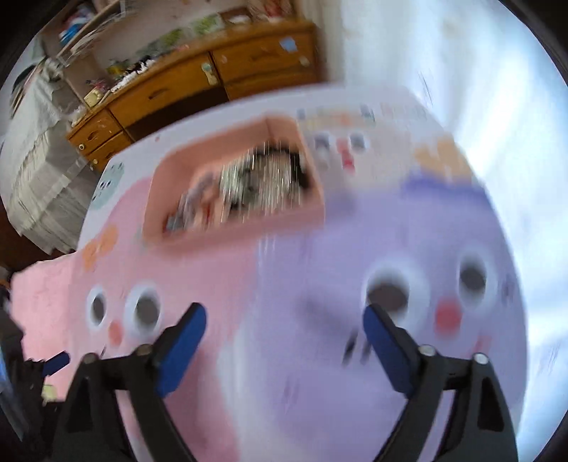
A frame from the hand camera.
Looking at this photo, what's the depth of the tray at (241, 230), in m? 0.185 metres
If you measured straight from point (365, 370) to point (187, 133) with a ruler, what would you get, in m? 0.412 metres
Would you say the counter at (355, 391) or point (297, 194) is farther from the camera? Point (297, 194)
Is point (323, 247) less than 0.1 metres away from where the picture was taken? True or false? False
If I drew a straight line from the tray at (241, 230) to the counter at (355, 391), how long would it be, in m? 0.168 metres
